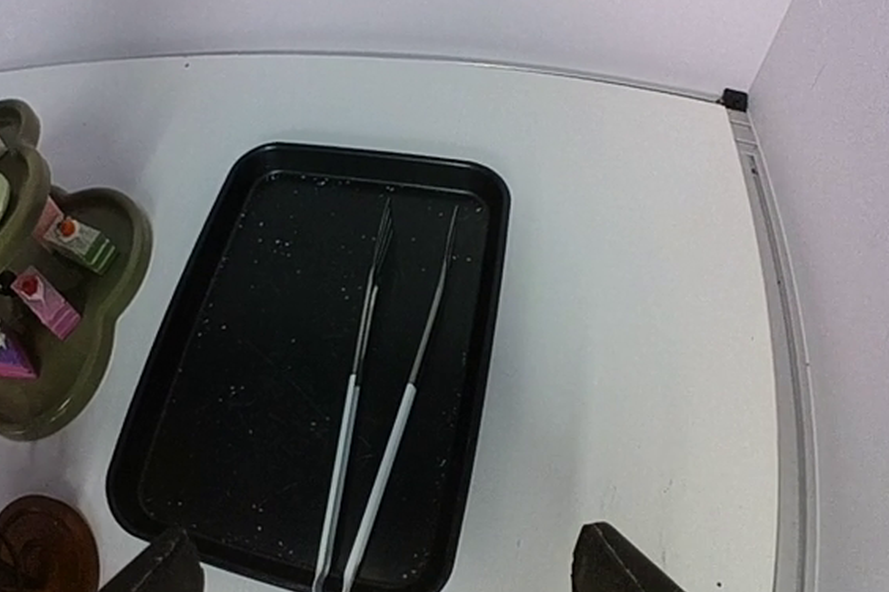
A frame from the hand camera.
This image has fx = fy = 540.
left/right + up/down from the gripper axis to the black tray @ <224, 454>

Go 11 cm left and 18 cm down.

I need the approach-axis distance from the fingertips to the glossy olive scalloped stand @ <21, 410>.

Around 23 cm forward.

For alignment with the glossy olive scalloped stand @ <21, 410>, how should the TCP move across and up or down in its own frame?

Go 30 cm left and 17 cm down.

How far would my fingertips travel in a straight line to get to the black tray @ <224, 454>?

About 29 cm from the black tray @ <224, 454>.

